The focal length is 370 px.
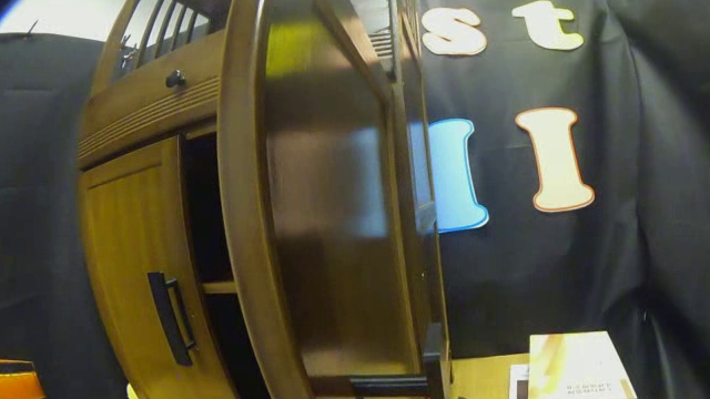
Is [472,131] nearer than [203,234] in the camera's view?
No

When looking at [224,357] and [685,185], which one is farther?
[685,185]

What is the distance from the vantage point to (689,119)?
0.481m

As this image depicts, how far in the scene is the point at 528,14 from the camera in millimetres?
863

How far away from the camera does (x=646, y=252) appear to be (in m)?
0.623

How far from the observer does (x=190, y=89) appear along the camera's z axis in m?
0.388

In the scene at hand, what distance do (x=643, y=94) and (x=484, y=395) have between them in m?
0.902

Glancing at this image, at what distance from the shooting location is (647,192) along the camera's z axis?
0.633 m

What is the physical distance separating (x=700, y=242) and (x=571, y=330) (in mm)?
425

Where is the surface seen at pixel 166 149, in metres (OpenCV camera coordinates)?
(-0.236, -0.078, 0.395)

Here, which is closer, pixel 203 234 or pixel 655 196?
pixel 203 234

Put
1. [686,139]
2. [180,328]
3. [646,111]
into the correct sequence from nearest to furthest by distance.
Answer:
1. [180,328]
2. [686,139]
3. [646,111]

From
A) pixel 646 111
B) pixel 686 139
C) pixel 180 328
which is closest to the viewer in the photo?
pixel 180 328

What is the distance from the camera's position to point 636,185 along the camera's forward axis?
676 millimetres

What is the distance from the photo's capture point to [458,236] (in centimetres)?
80.1

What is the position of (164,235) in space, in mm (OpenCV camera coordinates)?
(-237, 38, 392)

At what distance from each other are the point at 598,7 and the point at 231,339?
1360 millimetres

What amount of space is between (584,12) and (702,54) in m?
0.534

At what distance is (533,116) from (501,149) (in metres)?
0.128

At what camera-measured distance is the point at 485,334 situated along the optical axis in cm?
76.6

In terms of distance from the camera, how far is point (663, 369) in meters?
0.480

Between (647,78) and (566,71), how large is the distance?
22.4 cm

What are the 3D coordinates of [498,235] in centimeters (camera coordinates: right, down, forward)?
(33.2, 9.1, 77.4)
